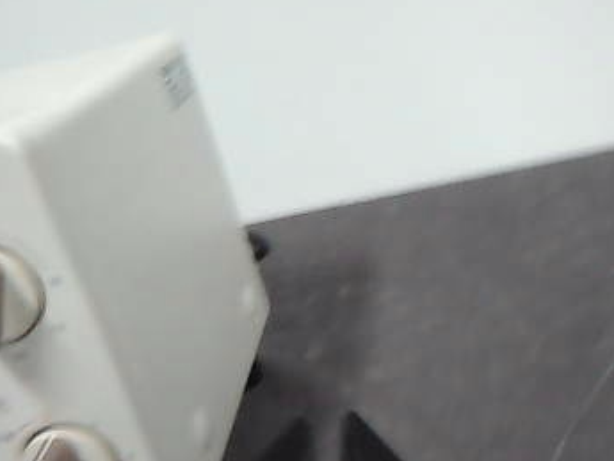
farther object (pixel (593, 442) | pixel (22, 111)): Pixel (593, 442)
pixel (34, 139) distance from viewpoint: 264 millimeters
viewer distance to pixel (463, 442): 377 millimeters
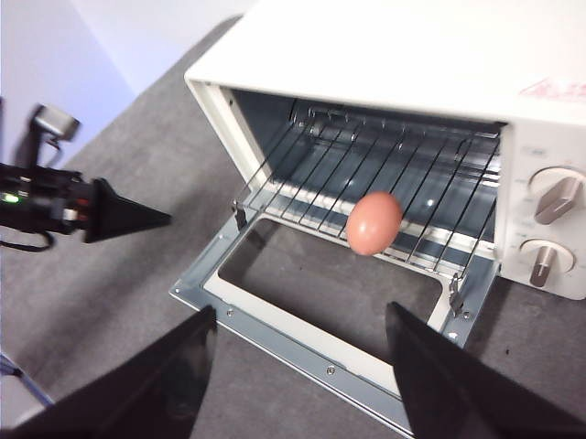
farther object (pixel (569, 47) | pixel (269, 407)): Pixel (269, 407)
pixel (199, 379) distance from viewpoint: 105 millimeters
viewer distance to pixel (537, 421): 66 millimeters
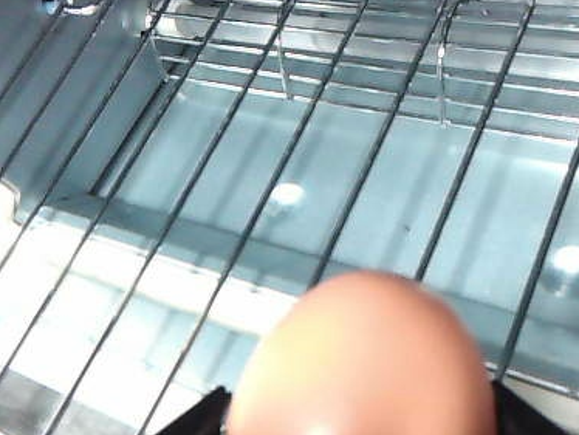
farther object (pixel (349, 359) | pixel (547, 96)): Pixel (547, 96)
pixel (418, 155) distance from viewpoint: 230 millimeters
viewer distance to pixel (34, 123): 261 millimeters
